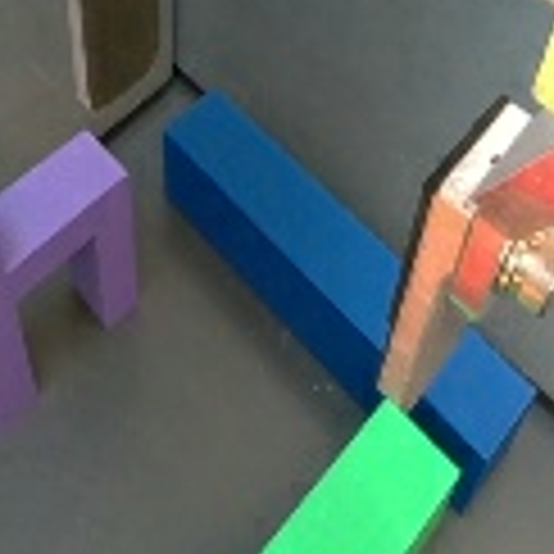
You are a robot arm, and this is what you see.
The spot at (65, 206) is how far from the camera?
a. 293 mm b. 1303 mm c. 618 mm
a

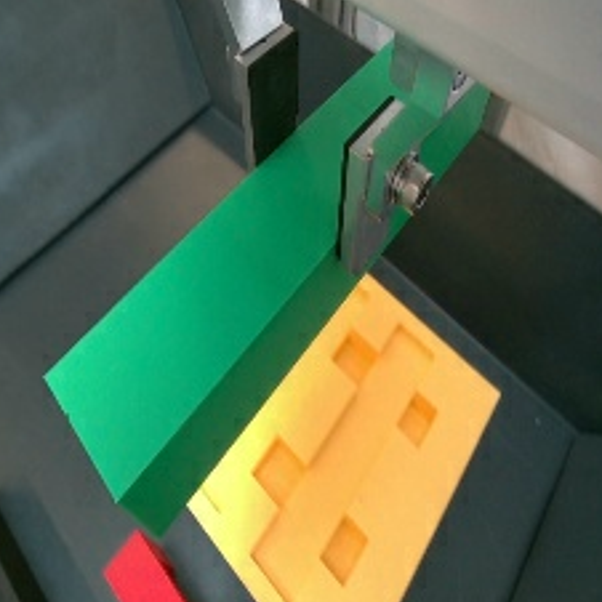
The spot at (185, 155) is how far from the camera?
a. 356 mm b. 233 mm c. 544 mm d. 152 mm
c

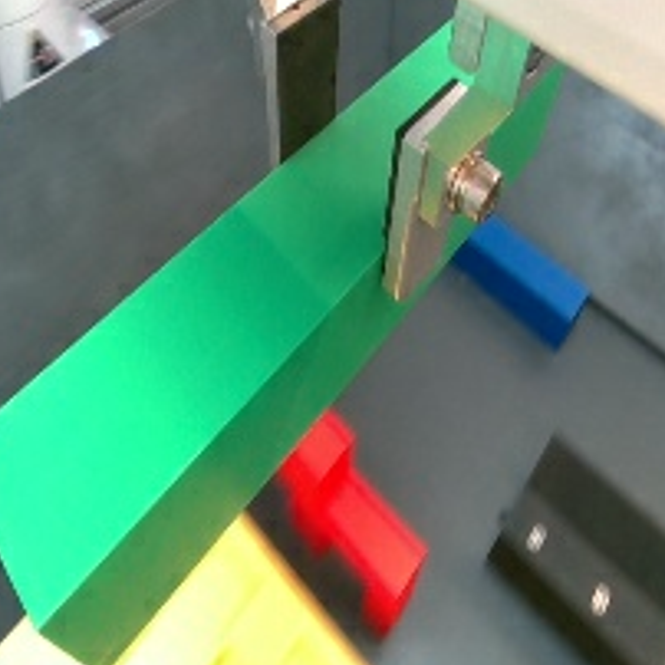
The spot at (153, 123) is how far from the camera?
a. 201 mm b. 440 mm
b

